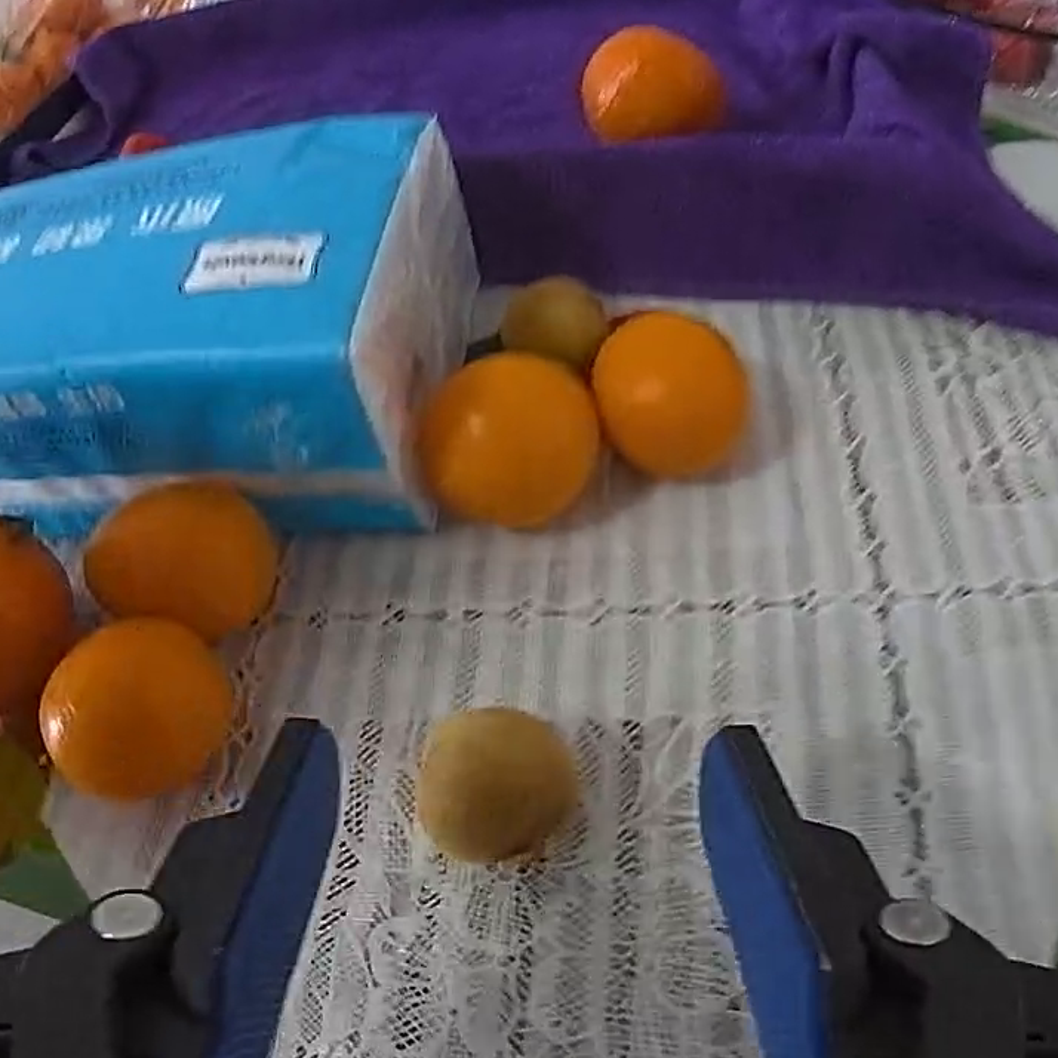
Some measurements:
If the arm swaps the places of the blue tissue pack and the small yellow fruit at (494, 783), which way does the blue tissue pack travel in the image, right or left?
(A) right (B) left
A
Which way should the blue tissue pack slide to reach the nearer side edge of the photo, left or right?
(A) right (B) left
B
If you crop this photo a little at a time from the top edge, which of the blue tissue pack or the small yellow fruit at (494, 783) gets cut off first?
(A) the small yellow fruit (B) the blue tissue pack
B
